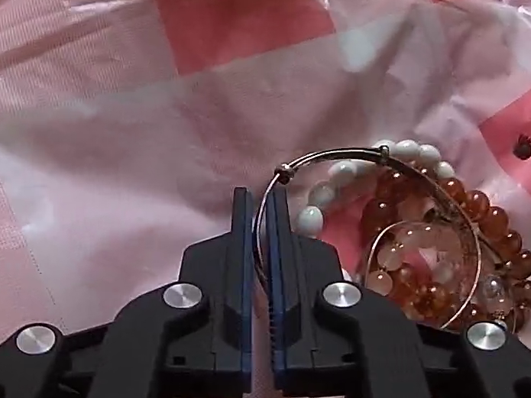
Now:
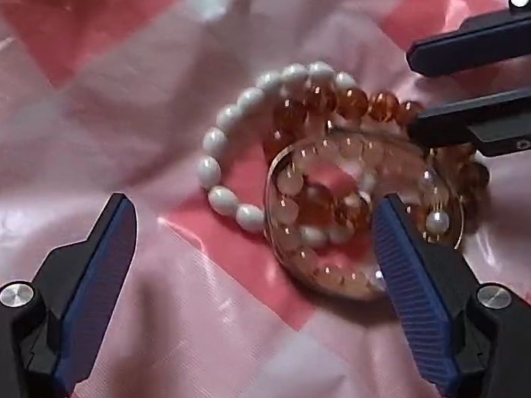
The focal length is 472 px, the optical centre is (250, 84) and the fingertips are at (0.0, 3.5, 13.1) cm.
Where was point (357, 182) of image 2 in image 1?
[436, 272]
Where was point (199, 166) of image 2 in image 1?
[305, 213]
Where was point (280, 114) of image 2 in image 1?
[383, 184]
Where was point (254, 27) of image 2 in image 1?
[387, 89]
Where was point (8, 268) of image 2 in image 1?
[76, 268]
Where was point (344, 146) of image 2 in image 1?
[439, 235]
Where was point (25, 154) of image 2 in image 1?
[121, 137]
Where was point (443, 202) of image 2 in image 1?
[505, 312]
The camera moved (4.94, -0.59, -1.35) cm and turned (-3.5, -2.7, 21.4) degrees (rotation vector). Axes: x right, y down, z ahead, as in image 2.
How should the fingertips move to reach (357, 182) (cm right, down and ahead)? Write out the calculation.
In image 1: (436, 272)
Lens distortion: too large to triangulate
Estimated depth ≈ 15.0 cm
Right of the camera = (x − centre x) × depth ÷ focal length = (357 − 250) × 15.0 ÷ 472 = 3.4 cm
Down from the camera = (y − centre y) × depth ÷ focal length = (182 − 84) × 15.0 ÷ 472 = 3.1 cm
Offset = (right, down, depth) − fingertips = (3.4, 3.1, 15.0) − (0.0, 3.5, 13.1) = (3.4, -0.4, 1.9) cm
Between the fingers? no
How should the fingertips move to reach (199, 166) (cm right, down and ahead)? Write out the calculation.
In image 1: (305, 213)
Lens distortion: small
Corrected for the turn = (305, 213) rotated by (3.5, 2.7, -21.4) degrees = (364, 151)
Shift in x = 364 − 199 = 165 px
Pixels from centre = 364 − 250 = 114 px
Depth = (focal length × move right − pixels from centre × move ahead) ÷ shift = (472 × 4.94 − 114 × (-1.35)) ÷ 165 = (2331.68 − (-153.9)) ÷ 165 = 2485.58 ÷ 165 = 15.1 cm
Right of the camera = (x − centre x) × depth ÷ focal length = (199 − 250) × 15.1 ÷ 472 = -1.6 cm
Down from the camera = (y − centre y) × depth ÷ focal length = (166 − 84) × 15.1 ÷ 472 = 2.6 cm
Offset = (right, down, depth) − fingertips = (-1.6, 2.6, 15.1) − (0.0, 3.5, 13.1) = (-1.6, -0.9, 2.0) cm
Between the fingers? no
